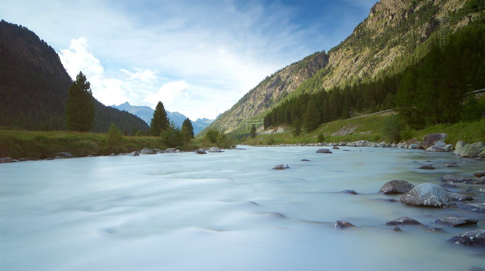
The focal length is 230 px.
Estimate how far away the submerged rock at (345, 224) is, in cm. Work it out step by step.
Endpoints: (334, 225), (354, 226)
True span ≈ 34.7 cm
Span in pixels = √((354 − 334)² + (226 − 225)²) = 20 px
Depth = focal length × true span ÷ span in pixels = 230 × 34.7 ÷ 20 = 399.1 cm
